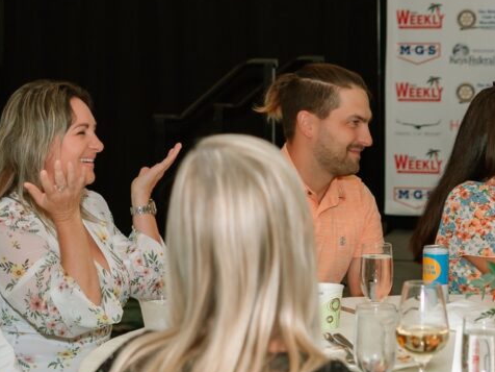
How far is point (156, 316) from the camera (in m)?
2.598
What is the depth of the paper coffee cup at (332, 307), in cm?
246.1
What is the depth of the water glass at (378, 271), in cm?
252.9
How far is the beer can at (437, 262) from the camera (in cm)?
266.6
